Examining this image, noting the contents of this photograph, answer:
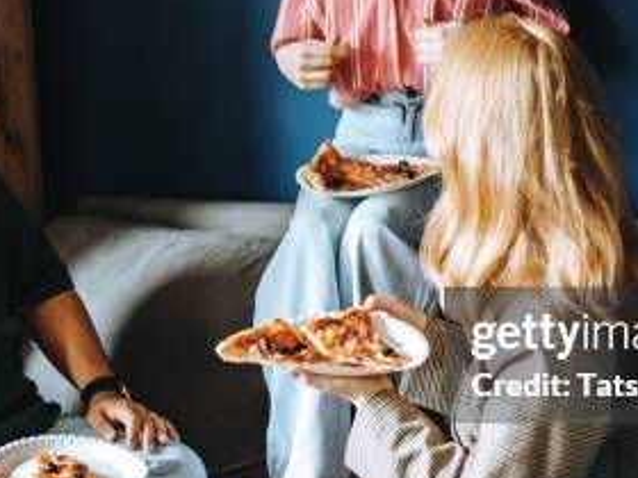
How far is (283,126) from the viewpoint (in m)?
3.22

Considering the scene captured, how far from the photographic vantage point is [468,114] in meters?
1.78

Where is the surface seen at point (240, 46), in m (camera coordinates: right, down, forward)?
(-0.18, -0.44, 3.23)

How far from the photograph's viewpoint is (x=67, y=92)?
3423 mm

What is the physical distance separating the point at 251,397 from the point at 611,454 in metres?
1.17

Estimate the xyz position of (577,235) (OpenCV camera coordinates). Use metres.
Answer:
(0.31, 0.00, 1.73)

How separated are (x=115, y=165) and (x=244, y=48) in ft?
1.48

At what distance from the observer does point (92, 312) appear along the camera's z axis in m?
2.91

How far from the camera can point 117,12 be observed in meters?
3.33

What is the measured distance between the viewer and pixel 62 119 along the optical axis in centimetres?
344

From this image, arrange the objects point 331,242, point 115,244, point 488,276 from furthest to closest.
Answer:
point 115,244
point 331,242
point 488,276

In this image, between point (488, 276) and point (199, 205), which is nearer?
point (488, 276)

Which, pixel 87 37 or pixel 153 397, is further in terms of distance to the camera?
pixel 87 37

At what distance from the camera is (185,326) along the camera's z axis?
2.82 m

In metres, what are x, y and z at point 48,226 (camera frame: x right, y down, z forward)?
(-0.61, -0.03, 3.22)

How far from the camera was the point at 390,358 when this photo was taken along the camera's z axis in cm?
198

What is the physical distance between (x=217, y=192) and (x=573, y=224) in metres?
1.69

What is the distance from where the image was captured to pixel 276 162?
3.24 metres

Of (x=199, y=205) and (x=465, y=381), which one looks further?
(x=199, y=205)

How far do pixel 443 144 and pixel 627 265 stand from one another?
0.90 ft

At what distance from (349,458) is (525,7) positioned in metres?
1.18

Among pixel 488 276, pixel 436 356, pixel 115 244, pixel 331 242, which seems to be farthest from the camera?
pixel 115 244

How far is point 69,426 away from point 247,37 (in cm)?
109
